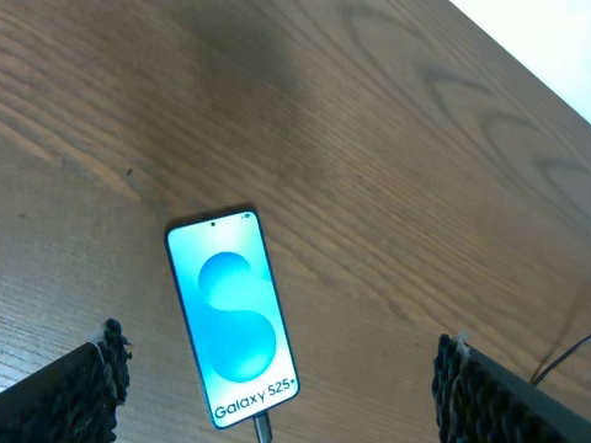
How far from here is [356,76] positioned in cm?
38.4

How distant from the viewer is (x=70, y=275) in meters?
0.267

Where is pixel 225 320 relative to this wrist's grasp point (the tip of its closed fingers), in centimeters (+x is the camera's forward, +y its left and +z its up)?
(20.6, 4.9, -4.1)

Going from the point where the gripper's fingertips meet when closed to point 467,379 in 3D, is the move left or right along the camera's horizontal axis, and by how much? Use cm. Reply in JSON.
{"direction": "right", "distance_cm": 4.1}

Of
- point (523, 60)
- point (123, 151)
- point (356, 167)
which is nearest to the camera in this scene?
point (123, 151)

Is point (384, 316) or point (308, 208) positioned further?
point (384, 316)

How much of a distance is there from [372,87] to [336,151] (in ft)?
0.262

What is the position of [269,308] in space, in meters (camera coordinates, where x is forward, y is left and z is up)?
(0.316, 0.021, -0.069)

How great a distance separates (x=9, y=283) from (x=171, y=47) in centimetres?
20.5

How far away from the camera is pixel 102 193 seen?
279 mm

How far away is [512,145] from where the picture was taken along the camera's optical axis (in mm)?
477

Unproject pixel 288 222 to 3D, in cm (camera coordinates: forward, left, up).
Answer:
(34.1, 0.6, 0.0)

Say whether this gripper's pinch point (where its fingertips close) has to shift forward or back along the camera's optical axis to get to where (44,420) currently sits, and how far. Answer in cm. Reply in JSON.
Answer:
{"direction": "back", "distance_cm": 2.5}

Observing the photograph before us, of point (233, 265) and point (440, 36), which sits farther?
point (440, 36)

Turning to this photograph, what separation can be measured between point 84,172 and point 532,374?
0.503 metres

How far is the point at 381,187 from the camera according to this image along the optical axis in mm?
386

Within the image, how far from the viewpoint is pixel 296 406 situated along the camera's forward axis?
33.1cm

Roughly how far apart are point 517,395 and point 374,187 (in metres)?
0.320

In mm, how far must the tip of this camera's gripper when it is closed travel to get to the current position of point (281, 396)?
244

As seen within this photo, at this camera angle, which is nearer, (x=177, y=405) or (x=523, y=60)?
(x=177, y=405)

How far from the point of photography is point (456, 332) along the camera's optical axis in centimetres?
41.3

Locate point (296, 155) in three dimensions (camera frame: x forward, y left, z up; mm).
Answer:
(349, 0, 57)

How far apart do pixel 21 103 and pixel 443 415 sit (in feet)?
0.991

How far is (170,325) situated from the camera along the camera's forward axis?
0.293 m

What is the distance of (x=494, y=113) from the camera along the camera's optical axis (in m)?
0.467

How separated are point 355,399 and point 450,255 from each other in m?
0.175

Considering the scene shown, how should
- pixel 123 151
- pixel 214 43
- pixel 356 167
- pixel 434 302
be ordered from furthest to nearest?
pixel 434 302 > pixel 356 167 > pixel 214 43 > pixel 123 151
